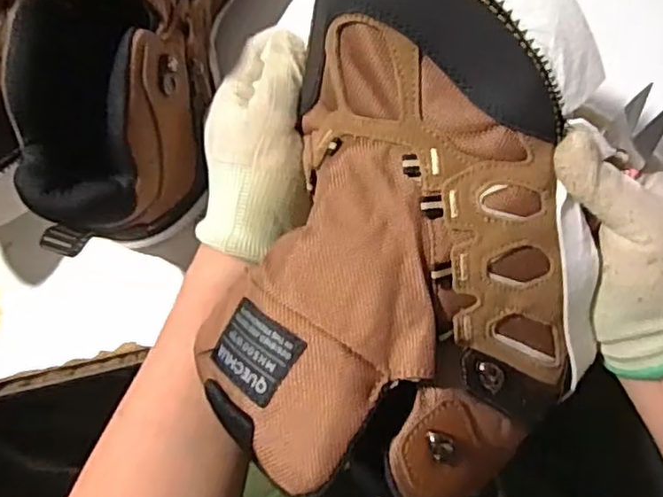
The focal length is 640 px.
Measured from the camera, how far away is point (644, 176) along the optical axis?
0.904 feet

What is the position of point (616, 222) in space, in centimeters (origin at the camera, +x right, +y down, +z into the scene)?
(12.4, -1.1, 26.3)

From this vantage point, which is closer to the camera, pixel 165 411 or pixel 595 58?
pixel 595 58

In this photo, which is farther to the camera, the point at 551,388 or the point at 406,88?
the point at 551,388

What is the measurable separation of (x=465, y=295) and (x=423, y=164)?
0.06 m

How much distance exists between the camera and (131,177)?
0.32 meters

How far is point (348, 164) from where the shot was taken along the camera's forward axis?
27.6 cm

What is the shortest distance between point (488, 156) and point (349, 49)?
0.07 m

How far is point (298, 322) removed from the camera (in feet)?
0.86

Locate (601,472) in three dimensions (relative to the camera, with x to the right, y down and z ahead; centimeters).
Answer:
(21.8, 17.9, 50.4)

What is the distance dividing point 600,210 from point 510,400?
0.10 meters

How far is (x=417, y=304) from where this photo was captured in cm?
26.0

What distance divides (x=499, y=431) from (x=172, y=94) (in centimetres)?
22.6

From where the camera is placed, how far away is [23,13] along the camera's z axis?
0.30 meters

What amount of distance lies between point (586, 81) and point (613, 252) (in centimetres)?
7.7

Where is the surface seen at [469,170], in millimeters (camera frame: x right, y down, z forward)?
(58, -33, 261)

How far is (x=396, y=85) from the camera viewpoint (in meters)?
0.26

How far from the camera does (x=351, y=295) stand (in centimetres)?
26.2

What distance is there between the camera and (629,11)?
0.41m

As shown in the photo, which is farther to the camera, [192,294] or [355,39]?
[192,294]

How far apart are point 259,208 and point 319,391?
0.10m
